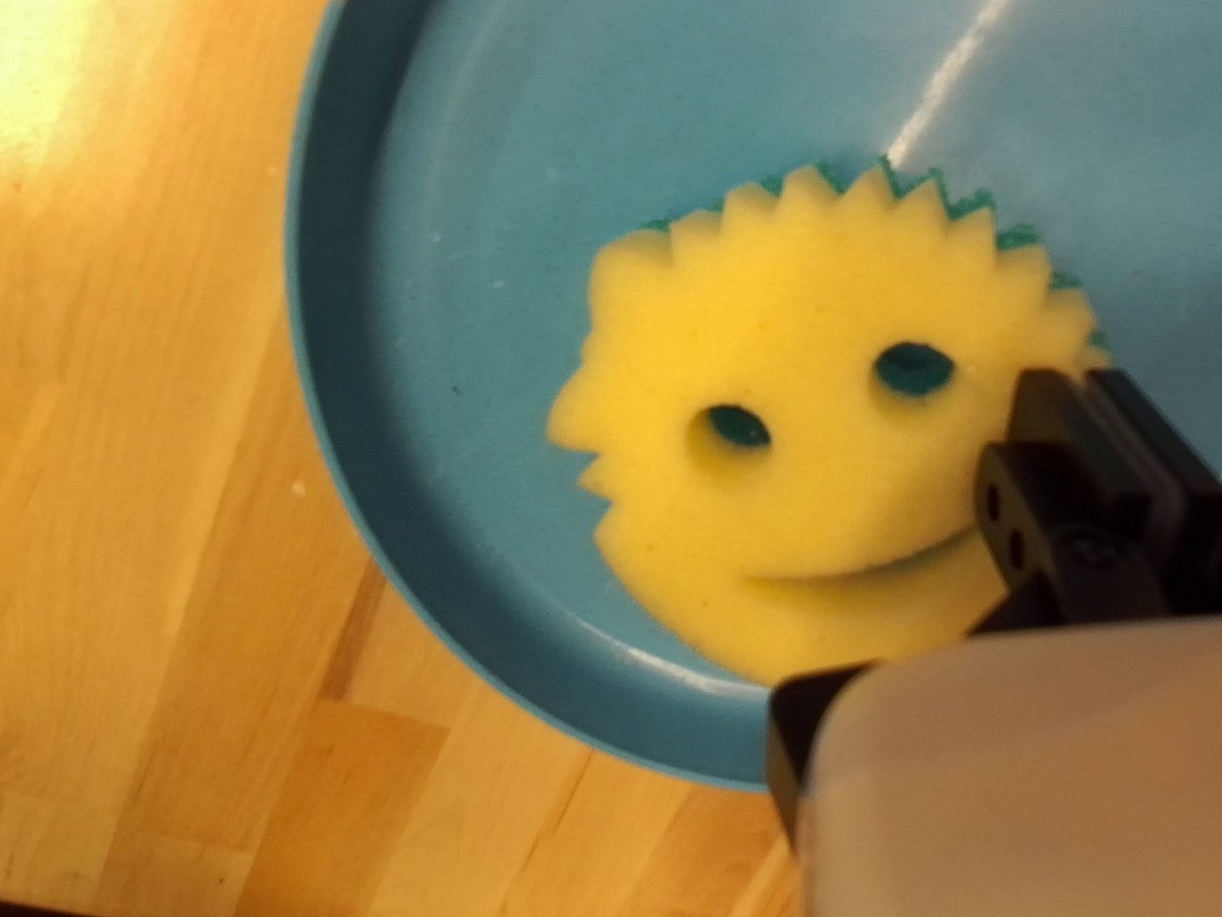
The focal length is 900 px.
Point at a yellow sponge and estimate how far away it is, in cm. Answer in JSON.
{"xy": [791, 433], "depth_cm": 16.0}
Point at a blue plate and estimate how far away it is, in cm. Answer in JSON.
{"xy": [434, 384], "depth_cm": 19.9}
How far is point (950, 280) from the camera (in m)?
0.148
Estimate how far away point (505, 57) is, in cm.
17.5
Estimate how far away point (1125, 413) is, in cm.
13.5
